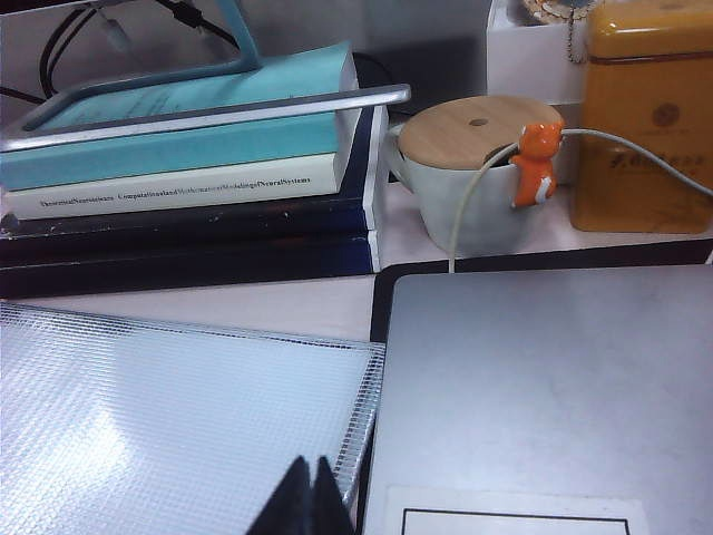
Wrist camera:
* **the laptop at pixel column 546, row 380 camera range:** 0.230 metres.
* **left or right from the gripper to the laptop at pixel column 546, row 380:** Right.
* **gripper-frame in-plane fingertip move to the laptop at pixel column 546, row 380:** 0.090 metres to the right and 0.083 metres down.
